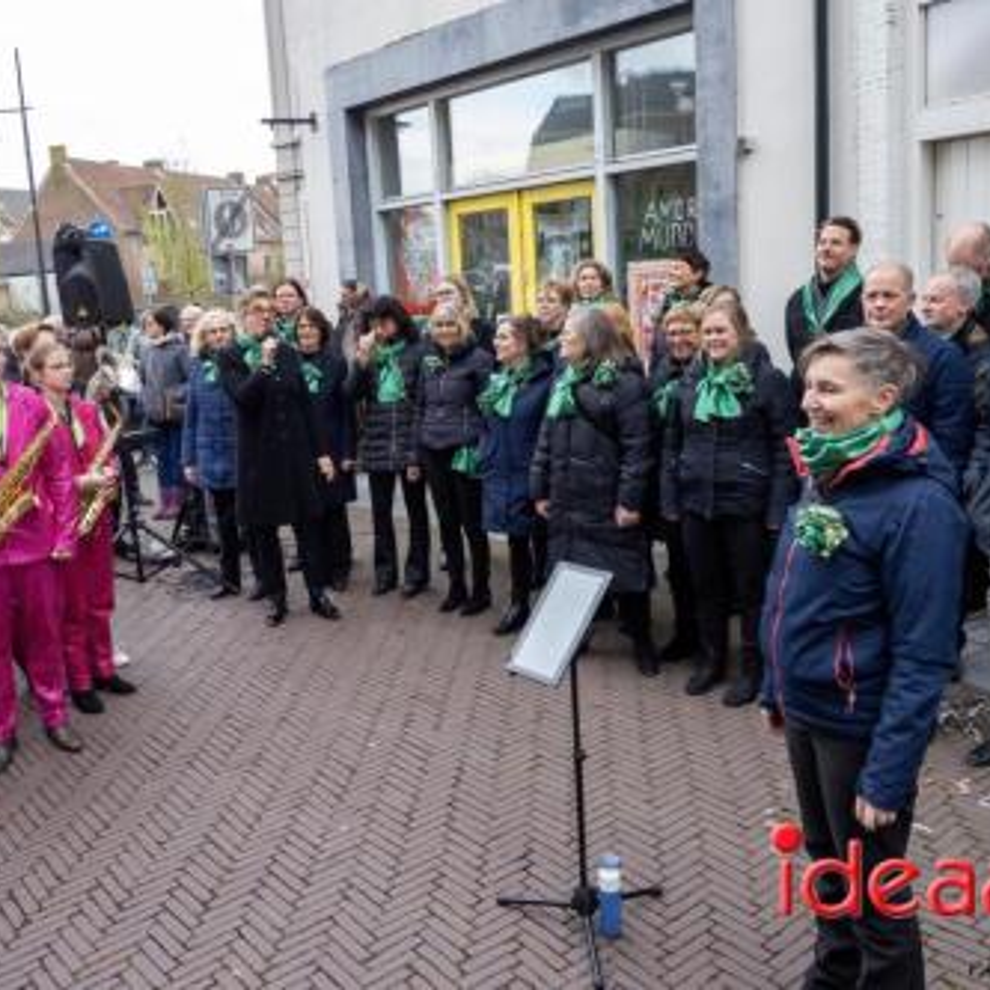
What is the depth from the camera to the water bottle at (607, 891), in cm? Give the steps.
Edge pixels: (609, 853), (609, 939)
Actual span across the view ~ 27.7 cm
Span in the image = 939 - 853 = 86 px
Focal length ~ 1150 px
Distance = focal length * actual span / span in the image = 1150 * 27.7 / 86 = 370.4 cm
